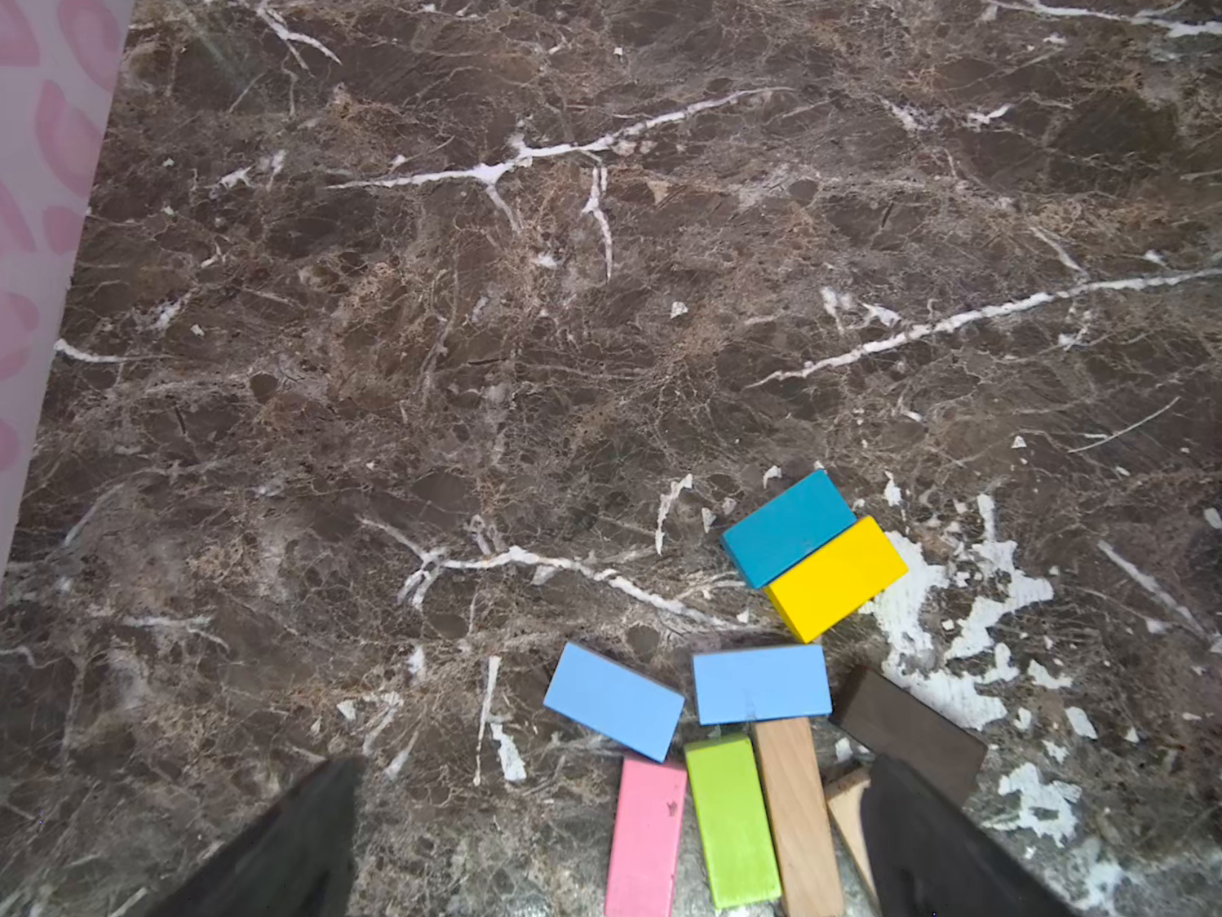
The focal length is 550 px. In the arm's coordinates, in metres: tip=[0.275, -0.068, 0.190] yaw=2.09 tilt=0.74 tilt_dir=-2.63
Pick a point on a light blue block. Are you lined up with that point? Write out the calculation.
Light blue block: pixel (602, 695)
Where the gripper would land, going straight down: (610, 697)
Offset right in the image ≈ -0.004 m
Offset up in the image ≈ 0.000 m
Image right, in the arm's axes = (cos(yaw), sin(yaw)) = (cos(2.09), sin(2.09)) = (-0.496, 0.868)
Image up, in the arm's axes = (-sin(yaw), cos(yaw)) = (-0.868, -0.496)
Move = offset right · image right + offset up · image up = -0.004 · (-0.496, 0.868) + 0.000 · (-0.868, -0.496) = (0.002, -0.003) m
Target = tip + move = (0.275, -0.068) + (0.002, -0.003) = (0.277, -0.071) m
Distance to move = √(0.002² + (-0.003)²) = 0.004 m
Lined up (within 0.02 m)? 0.004 < 0.02, so yes
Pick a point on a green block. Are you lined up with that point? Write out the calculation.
Green block: pixel (721, 763)
Where the gripper would land, going straight down: (610, 697)
Offset right in the image ≈ 0.050 m
Offset up in the image ≈ -0.026 m
Image right, in the arm's axes = (cos(yaw), sin(yaw)) = (cos(2.09), sin(2.09)) = (-0.496, 0.868)
Image up, in the arm's axes = (-sin(yaw), cos(yaw)) = (-0.868, -0.496)
Move = offset right · image right + offset up · image up = 0.050 · (-0.496, 0.868) + (-0.026) · (-0.868, -0.496) = (-0.002, 0.056) m
Target = tip + move = (0.275, -0.068) + (-0.002, 0.056) = (0.273, -0.012) m
Distance to move = √((-0.002)² + 0.056²) = 0.056 m
Lined up (within 0.02 m)? 0.056 ≥ 0.02, so no
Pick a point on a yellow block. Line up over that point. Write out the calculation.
Yellow block: pixel (841, 576)
Where the gripper would land, going straight down: (610, 697)
Offset right in the image ≈ 0.109 m
Offset up in the image ≈ 0.050 m
Image right, in the arm's axes = (cos(yaw), sin(yaw)) = (cos(2.09), sin(2.09)) = (-0.496, 0.868)
Image up, in the arm's axes = (-sin(yaw), cos(yaw)) = (-0.868, -0.496)
Move = offset right · image right + offset up · image up = 0.109 · (-0.496, 0.868) + 0.050 · (-0.868, -0.496) = (-0.097, 0.070) m
Target = tip + move = (0.275, -0.068) + (-0.097, 0.070) = (0.178, 0.002) m
Distance to move = √((-0.097)² + 0.070²) = 0.120 m
Lined up to begin with (within 0.02 m)? 0.120 ≥ 0.02, so no
